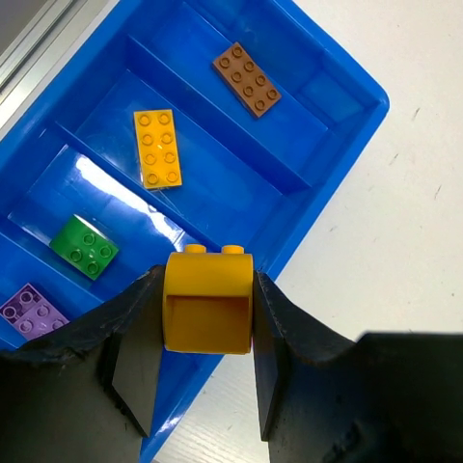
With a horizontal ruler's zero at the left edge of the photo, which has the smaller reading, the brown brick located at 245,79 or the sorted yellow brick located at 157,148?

the sorted yellow brick

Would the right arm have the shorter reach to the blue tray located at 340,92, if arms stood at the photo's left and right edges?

yes

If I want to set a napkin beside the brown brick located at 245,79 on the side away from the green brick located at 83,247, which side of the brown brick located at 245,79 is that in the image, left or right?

right

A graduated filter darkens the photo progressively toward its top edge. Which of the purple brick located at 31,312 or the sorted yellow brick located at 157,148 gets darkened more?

the sorted yellow brick

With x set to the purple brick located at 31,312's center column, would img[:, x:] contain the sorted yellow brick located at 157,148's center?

yes

